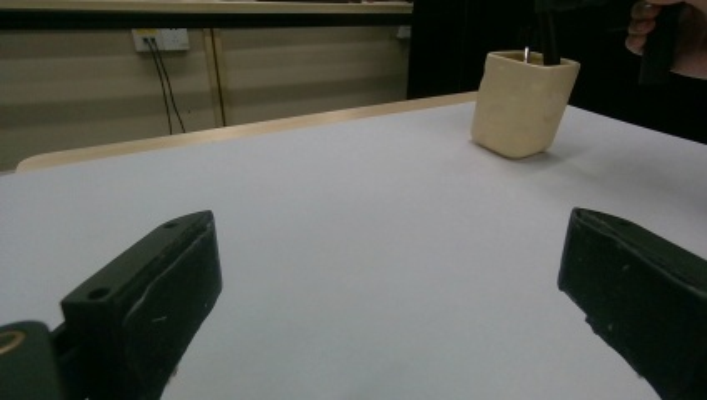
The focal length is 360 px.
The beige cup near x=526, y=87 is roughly 9.8 centimetres across.
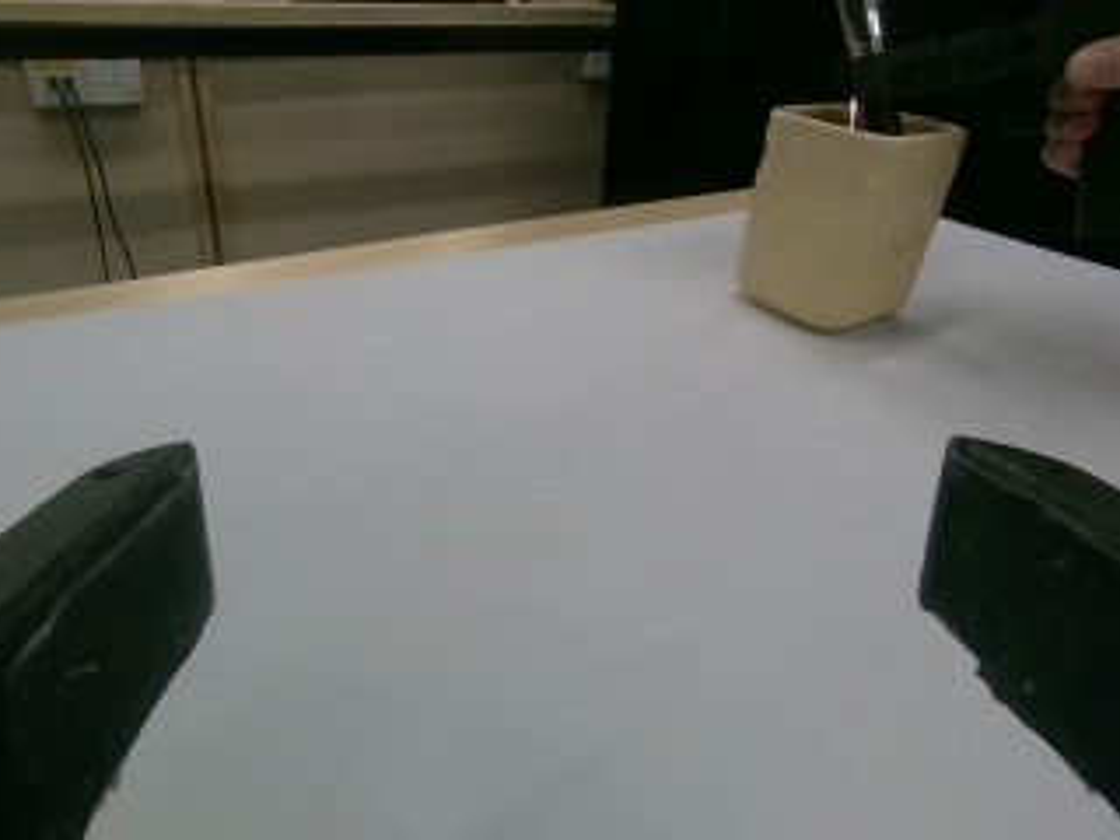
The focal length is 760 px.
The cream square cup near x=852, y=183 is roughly 9.6 centimetres across.
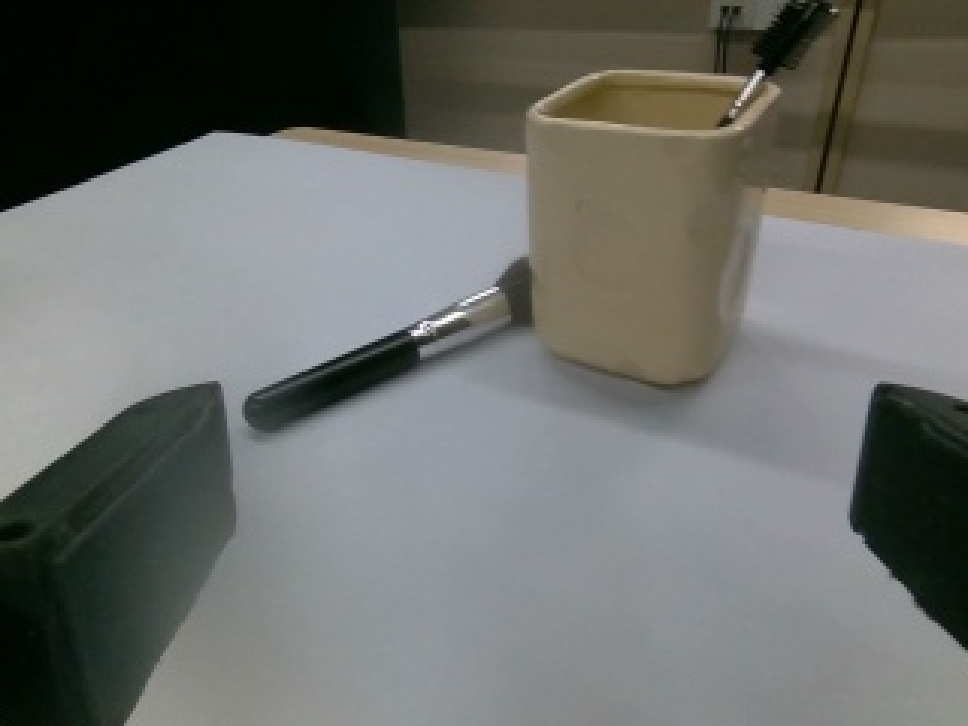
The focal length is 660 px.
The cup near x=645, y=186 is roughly 8.7 centimetres across.
